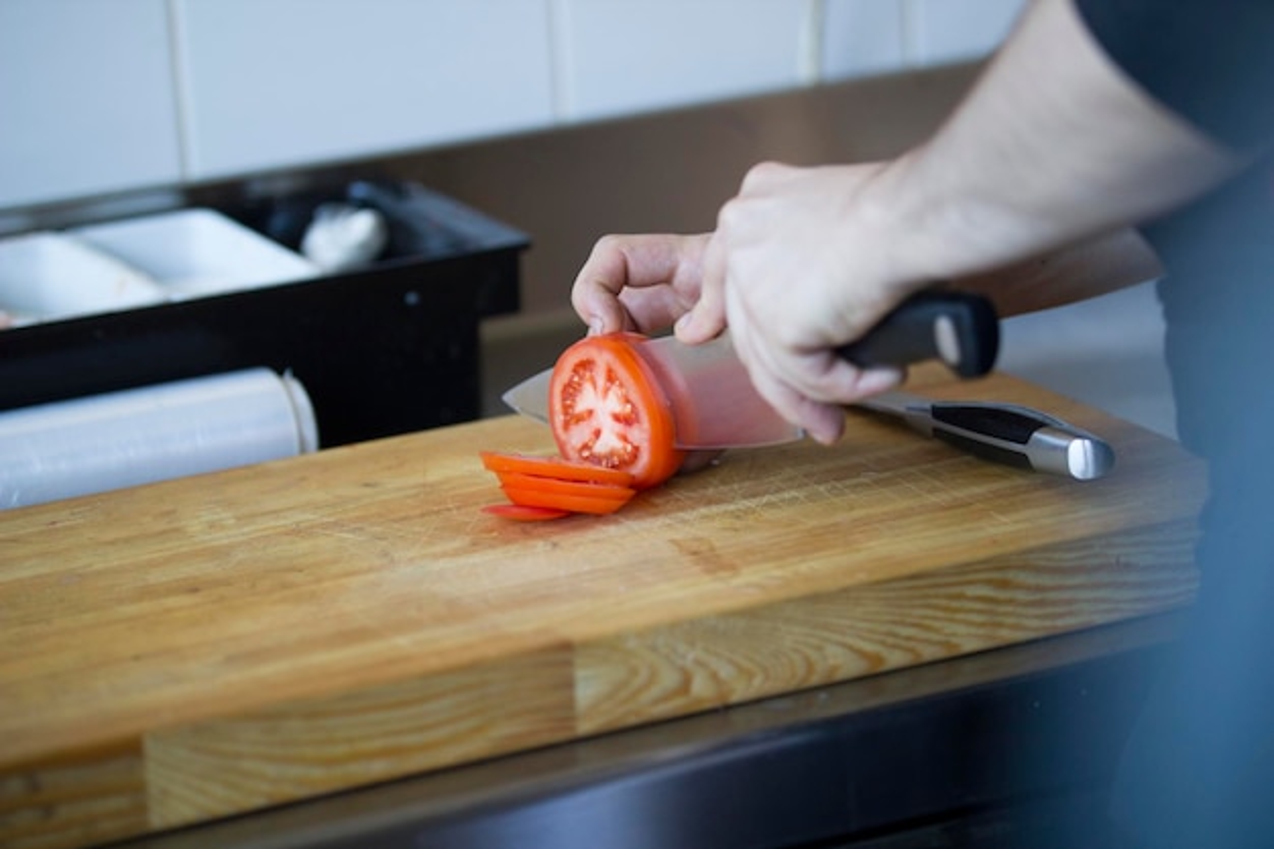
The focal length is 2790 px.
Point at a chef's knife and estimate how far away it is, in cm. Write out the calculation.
Position in the image: (749, 414)
Opposite edges: (509, 406), (998, 328)
Apparent size = √((998 − 509)² + (406 − 328)²) = 495 px
True size ≈ 26.3 cm
Depth = focal length × true size / apparent size = 2790 × 26.3 / 495 = 148.2 cm
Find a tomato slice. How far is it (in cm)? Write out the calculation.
Position in the image: (554, 469)
Opposite edges: (479, 455), (631, 479)
Apparent size = √((631 − 479)² + (479 − 455)²) = 154 px
True size ≈ 8.0 cm
Depth = focal length × true size / apparent size = 2790 × 8.0 / 154 = 144.9 cm
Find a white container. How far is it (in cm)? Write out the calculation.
Position in the image: (198, 253)
Opposite edges: (70, 231), (320, 271)
Apparent size = √((320 − 70)² + (271 − 231)²) = 253 px
True size ≈ 17.6 cm
Depth = focal length × true size / apparent size = 2790 × 17.6 / 253 = 194.1 cm
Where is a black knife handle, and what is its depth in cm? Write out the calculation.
Position in the image: (933, 334)
Opposite edges: (837, 349), (998, 326)
Apparent size = √((998 − 837)² + (349 − 326)²) = 163 px
True size ≈ 7.3 cm
Depth = focal length × true size / apparent size = 2790 × 7.3 / 163 = 125.0 cm
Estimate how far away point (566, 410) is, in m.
1.51
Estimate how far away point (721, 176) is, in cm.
217.6
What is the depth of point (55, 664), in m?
1.30
